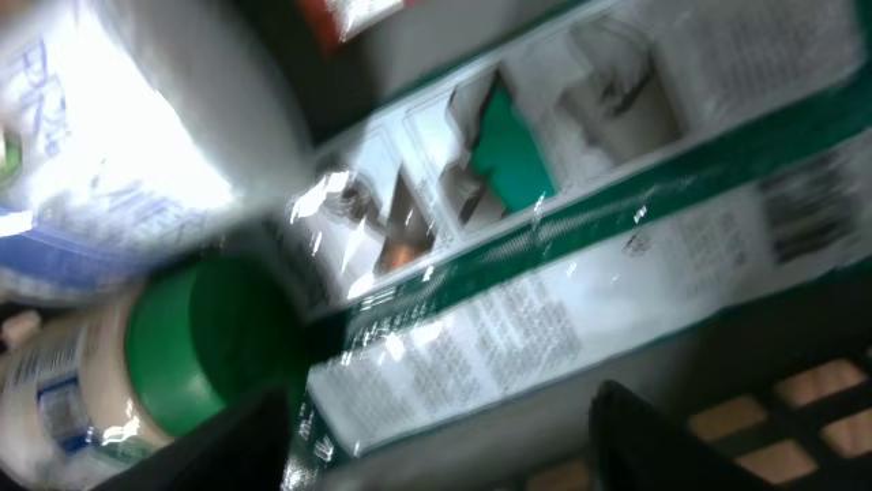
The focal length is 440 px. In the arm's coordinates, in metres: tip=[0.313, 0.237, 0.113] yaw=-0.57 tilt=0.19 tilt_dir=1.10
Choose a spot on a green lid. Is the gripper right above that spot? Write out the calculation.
Green lid: at (213, 329)
Going straight down, the gripper lands at: (440, 276)
Gap right in the picture ≈ -0.071 m
Gap up in the picture ≈ -0.005 m
Picture right, in the arm's axes = (cos(yaw), sin(yaw)) = (cos(-0.57), sin(-0.57)) = (0.842, -0.540)
Picture up, in the arm's axes = (-sin(yaw), cos(yaw)) = (0.540, 0.842)
Move = gap right · picture right + gap up · picture up = -0.071 · (0.842, -0.540) + (-0.005) · (0.540, 0.842) = (-0.062, 0.034) m
Target = tip + move = (0.313, 0.237) + (-0.062, 0.034) = (0.251, 0.271) m
Distance to move = √((-0.062)² + 0.034²) = 0.071 m
Lined up (within 0.02 m)? 0.071 ≥ 0.02, so no
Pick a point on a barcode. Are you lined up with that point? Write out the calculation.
Barcode: at (810, 199)
Going straight down, the gripper lands at: (440, 276)
Gap right in the picture ≈ 0.135 m
Gap up in the picture ≈ 0.033 m
Picture right, in the arm's axes = (cos(yaw), sin(yaw)) = (cos(-0.57), sin(-0.57)) = (0.842, -0.540)
Picture up, in the arm's axes = (-sin(yaw), cos(yaw)) = (0.540, 0.842)
Move = gap right · picture right + gap up · picture up = 0.135 · (0.842, -0.540) + 0.033 · (0.540, 0.842) = (0.131, -0.045) m
Target = tip + move = (0.313, 0.237) + (0.131, -0.045) = (0.444, 0.192) m
Distance to move = √(0.131² + (-0.045)²) = 0.139 m
Lined up (within 0.02 m)? 0.139 ≥ 0.02, so no
